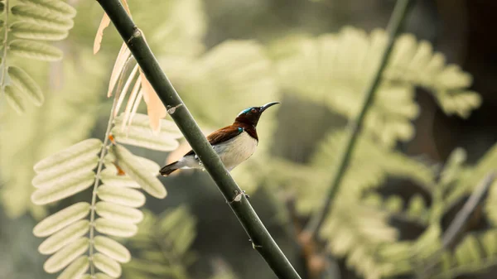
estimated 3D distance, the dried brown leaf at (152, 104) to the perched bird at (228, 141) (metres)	0.073
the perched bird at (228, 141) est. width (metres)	0.025
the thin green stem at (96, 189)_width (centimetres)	0.2
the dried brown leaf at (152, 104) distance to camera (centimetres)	41.4
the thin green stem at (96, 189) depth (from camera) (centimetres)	46.5
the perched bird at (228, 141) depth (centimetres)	47.1
